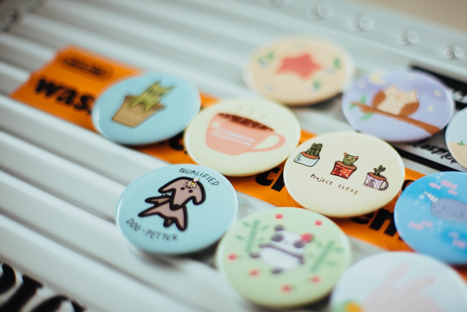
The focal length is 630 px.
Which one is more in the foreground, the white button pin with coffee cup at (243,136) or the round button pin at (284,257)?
The round button pin.

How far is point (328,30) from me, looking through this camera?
About 29.2 cm.

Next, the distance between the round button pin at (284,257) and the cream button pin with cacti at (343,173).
About 4.0 cm.

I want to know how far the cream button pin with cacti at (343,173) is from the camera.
About 22.6 cm.

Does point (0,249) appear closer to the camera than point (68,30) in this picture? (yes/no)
Yes.

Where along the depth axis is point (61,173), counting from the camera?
About 24.1 cm.

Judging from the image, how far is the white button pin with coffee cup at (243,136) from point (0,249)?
About 9.7 cm.

